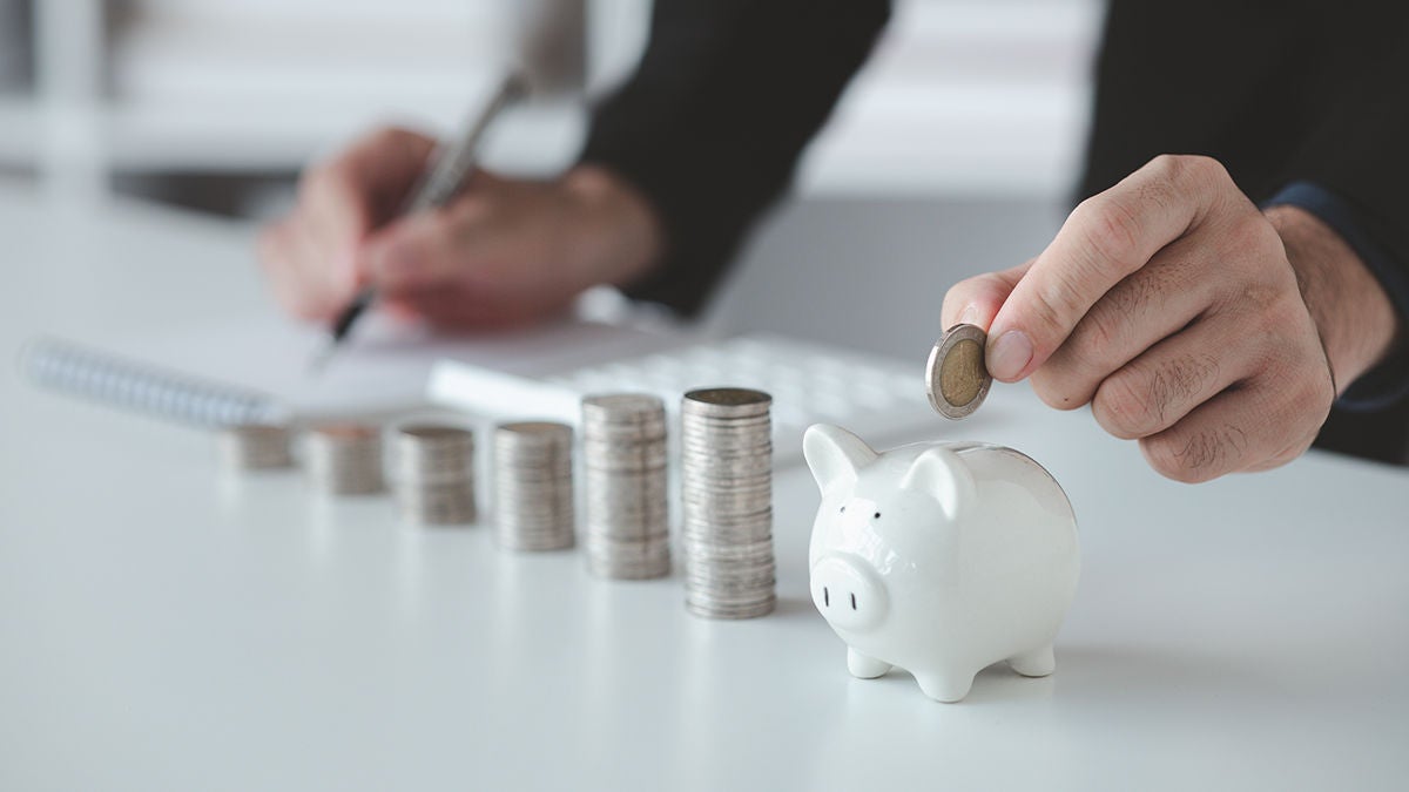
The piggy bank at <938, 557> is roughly 3 inches across.
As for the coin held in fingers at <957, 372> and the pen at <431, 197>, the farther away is the pen.
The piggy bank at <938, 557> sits 23 inches from the camera.
